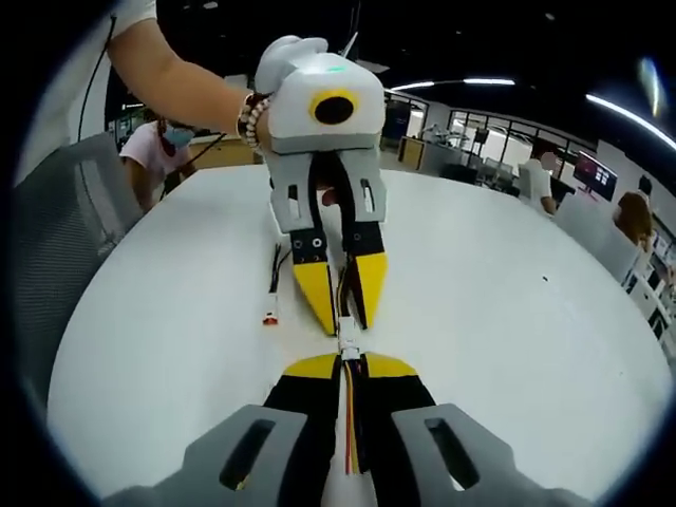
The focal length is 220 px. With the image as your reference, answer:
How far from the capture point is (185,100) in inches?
6.20

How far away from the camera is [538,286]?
0.714ft

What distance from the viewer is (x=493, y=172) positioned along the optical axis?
163.56 inches

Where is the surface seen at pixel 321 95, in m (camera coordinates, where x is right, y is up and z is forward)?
(-0.014, 0.089, 0.099)

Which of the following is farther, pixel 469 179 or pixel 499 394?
pixel 469 179

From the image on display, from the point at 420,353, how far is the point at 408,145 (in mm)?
5477

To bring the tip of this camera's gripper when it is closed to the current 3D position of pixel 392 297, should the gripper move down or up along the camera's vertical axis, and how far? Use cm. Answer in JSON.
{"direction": "up", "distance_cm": 2.3}

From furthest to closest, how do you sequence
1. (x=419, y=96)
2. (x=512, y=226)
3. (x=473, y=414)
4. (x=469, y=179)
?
(x=419, y=96) → (x=469, y=179) → (x=512, y=226) → (x=473, y=414)

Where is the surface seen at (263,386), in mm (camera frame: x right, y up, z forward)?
(-46, -72, 104)

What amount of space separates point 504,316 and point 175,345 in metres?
0.27

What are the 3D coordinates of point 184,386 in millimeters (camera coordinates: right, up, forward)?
(-95, -76, 89)

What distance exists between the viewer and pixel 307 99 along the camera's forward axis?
0.331 ft

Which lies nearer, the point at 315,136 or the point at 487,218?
the point at 315,136

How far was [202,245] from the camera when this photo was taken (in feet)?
0.66

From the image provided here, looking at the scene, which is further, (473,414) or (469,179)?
(469,179)

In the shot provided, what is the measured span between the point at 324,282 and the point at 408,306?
0.248 ft

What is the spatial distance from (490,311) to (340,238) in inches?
6.88

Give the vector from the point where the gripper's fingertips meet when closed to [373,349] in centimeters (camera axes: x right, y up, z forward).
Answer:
(0.6, -0.4, 0.8)

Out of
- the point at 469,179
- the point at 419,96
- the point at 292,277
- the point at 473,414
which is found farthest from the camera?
the point at 419,96

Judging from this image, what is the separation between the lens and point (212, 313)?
0.14 m

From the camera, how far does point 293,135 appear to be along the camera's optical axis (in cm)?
12.5

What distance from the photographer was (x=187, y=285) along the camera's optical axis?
0.15m

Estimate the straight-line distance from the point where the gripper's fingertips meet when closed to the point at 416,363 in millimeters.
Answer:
37

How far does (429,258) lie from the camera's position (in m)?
0.23

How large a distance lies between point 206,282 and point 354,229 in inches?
5.14

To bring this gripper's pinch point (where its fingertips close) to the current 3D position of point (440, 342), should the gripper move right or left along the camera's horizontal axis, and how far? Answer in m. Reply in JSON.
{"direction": "right", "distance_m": 0.057}

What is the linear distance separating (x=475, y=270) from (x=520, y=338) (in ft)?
0.33
